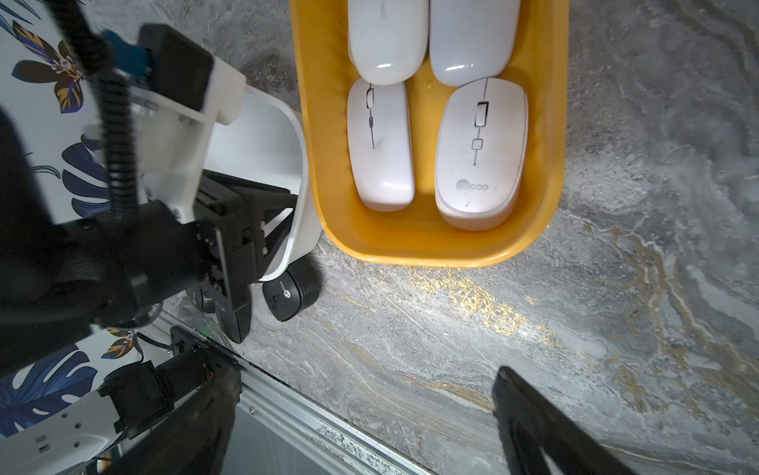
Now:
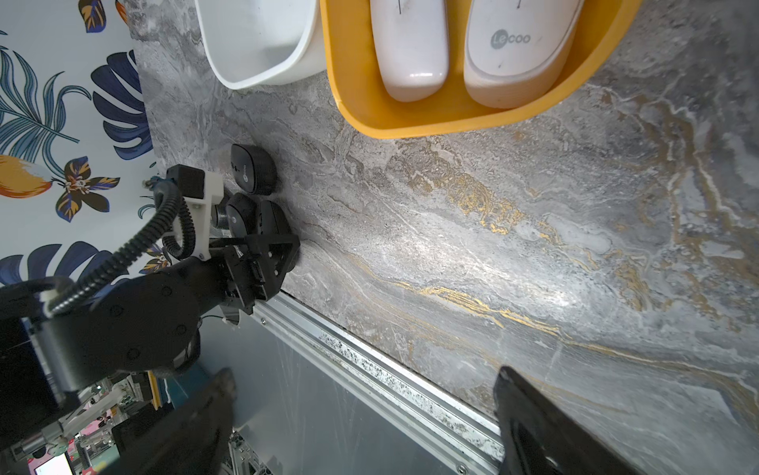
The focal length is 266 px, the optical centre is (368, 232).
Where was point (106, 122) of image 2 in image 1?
[74, 199]
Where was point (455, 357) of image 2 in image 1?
[468, 453]
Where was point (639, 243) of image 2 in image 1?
[631, 351]
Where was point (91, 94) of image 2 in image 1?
[61, 172]
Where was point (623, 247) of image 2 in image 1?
[618, 353]
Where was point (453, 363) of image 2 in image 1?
[466, 460]
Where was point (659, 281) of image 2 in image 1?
[654, 386]
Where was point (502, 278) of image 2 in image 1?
hidden
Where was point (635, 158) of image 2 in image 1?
[618, 279]
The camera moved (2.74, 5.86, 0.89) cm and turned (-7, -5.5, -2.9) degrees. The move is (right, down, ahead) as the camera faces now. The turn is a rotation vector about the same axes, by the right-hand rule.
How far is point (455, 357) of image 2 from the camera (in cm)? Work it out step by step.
Match in image 1: (468, 453)
Lens distortion: small, but non-square pixels can throw off triangulation
Estimated depth ≈ 26.4 cm
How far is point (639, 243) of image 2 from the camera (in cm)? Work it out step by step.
Match in image 1: (631, 351)
Lens distortion: small, but non-square pixels can throw off triangulation
Estimated depth ≈ 16.6 cm
